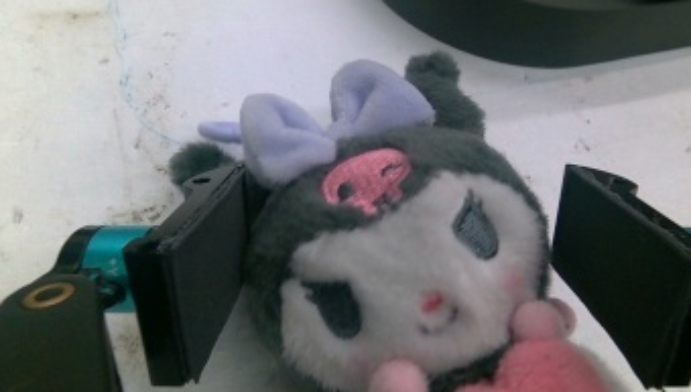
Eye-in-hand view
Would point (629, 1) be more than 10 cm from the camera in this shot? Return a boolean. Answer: True
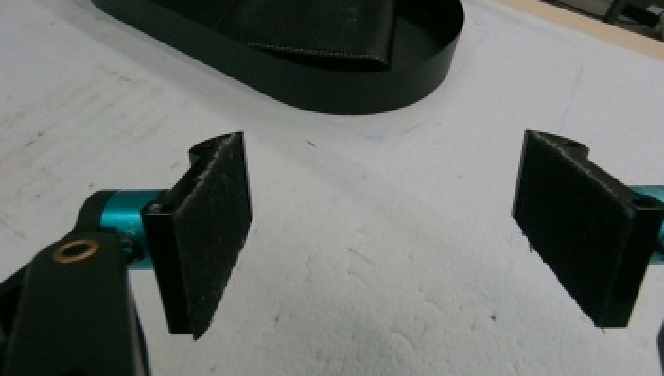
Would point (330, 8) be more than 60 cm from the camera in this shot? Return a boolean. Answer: False
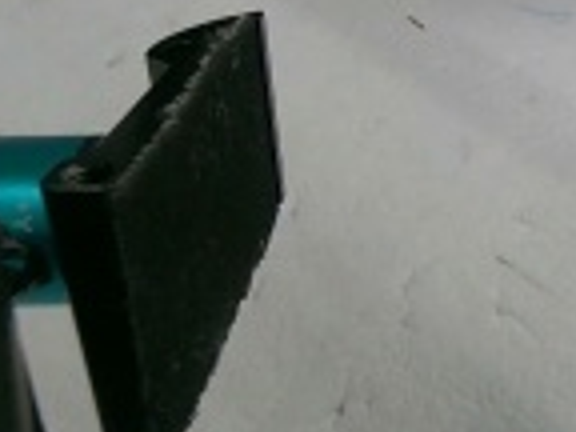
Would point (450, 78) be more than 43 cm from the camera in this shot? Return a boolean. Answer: False
